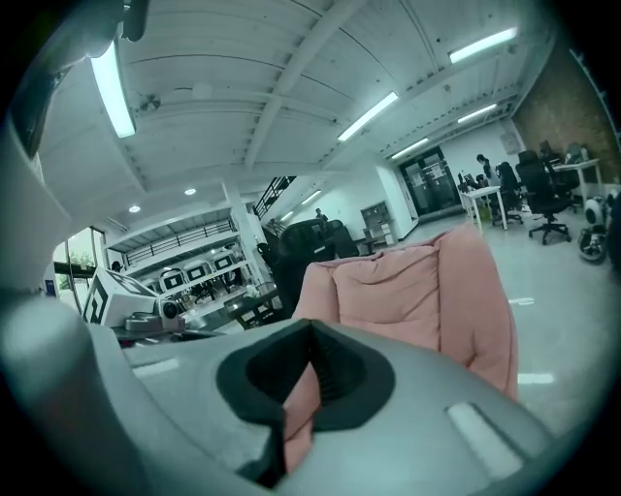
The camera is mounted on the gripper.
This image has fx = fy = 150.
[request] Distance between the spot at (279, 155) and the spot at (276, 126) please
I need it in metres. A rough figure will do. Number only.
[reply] 0.92
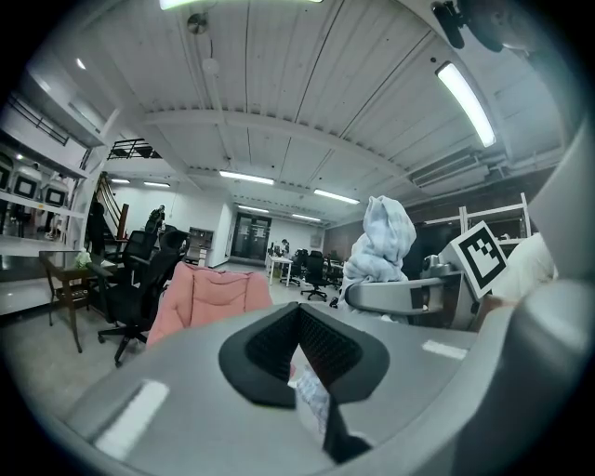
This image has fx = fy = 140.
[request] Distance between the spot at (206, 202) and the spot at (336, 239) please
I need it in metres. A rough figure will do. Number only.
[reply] 4.94
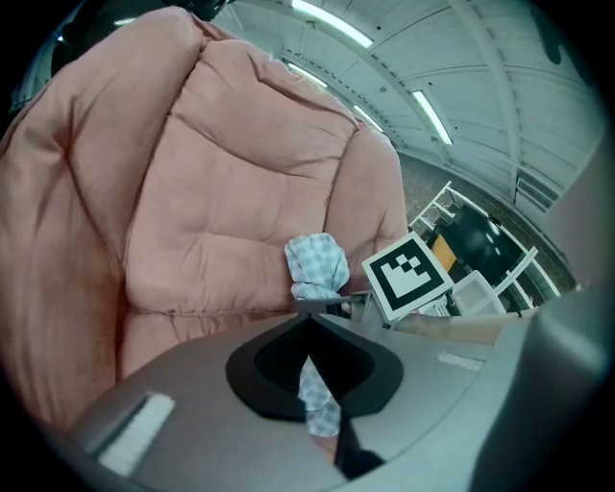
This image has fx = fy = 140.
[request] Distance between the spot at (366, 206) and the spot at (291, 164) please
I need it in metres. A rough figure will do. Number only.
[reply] 0.18
